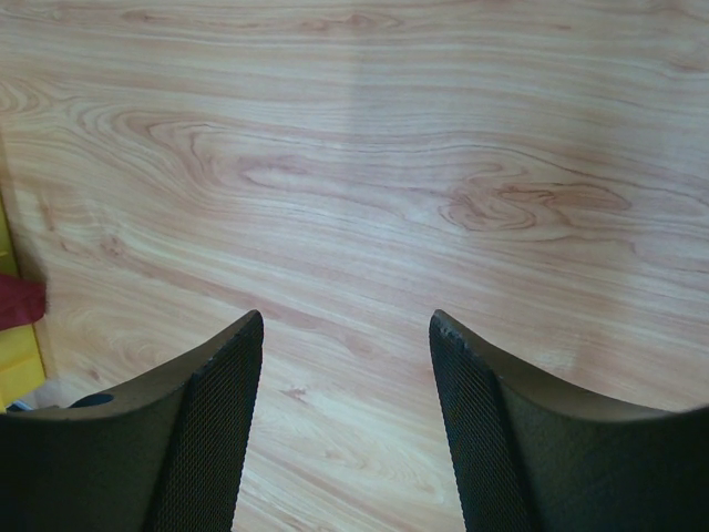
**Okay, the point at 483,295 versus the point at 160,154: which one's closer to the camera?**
The point at 483,295.

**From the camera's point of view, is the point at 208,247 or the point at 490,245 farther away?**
The point at 208,247.

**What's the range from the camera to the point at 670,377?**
~19.3 cm.

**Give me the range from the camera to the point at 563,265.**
~19.9 cm.

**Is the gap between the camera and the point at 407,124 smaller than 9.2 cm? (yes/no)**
No.

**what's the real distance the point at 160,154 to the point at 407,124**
~18.0 cm.

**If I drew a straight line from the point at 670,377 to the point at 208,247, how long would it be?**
~27.6 cm.

